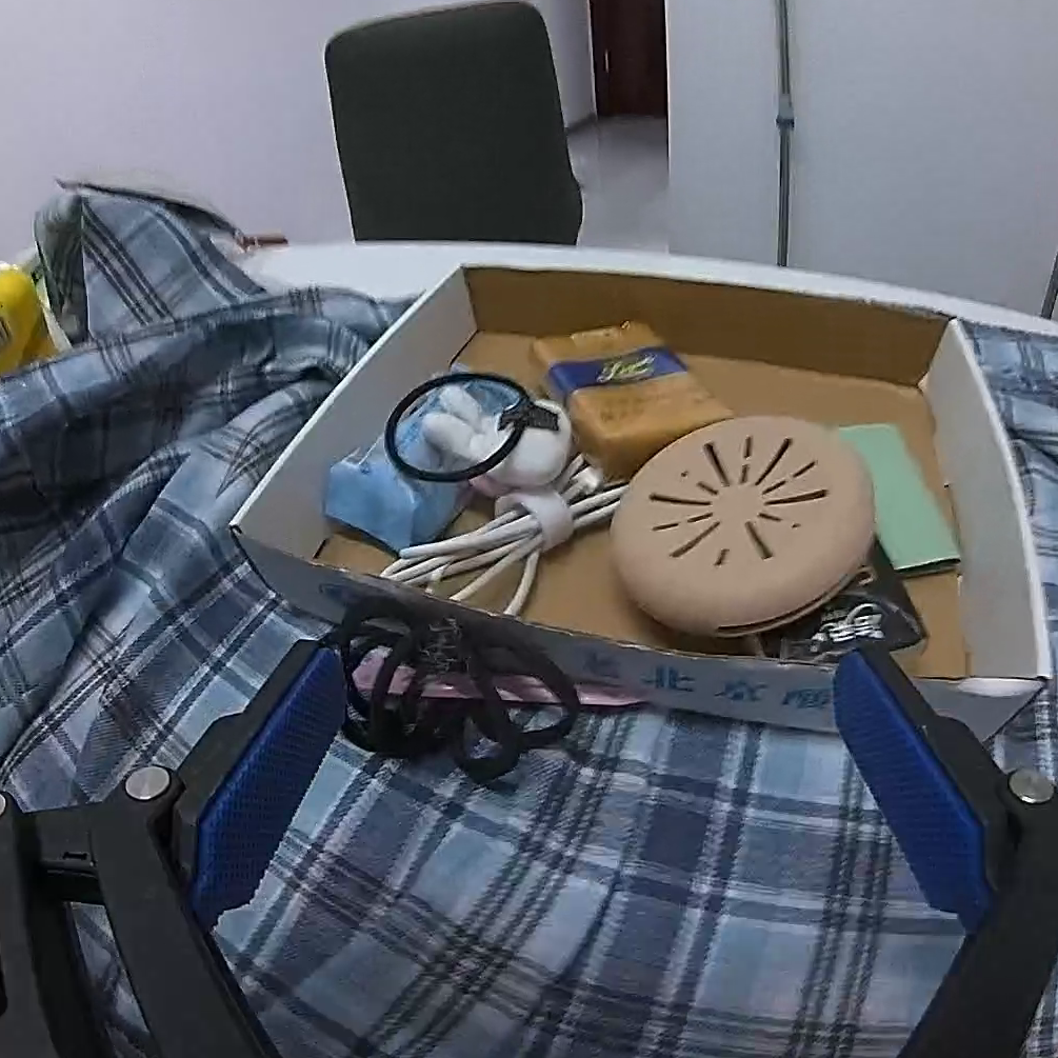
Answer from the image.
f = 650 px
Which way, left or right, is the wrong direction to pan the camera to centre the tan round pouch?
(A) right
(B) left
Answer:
(B)
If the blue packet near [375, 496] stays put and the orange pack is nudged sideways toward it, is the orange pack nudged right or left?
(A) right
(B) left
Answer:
(B)
